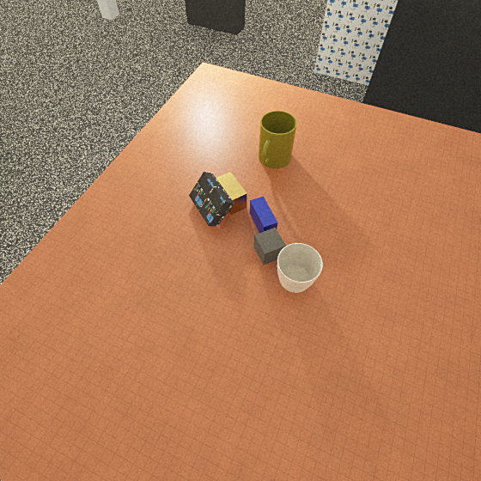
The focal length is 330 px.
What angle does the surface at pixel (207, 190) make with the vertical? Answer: ~39 deg
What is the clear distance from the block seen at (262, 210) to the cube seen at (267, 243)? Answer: ~10 mm
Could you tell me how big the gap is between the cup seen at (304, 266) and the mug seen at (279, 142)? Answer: ~260 mm
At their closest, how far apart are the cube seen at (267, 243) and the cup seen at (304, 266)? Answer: ~14 mm
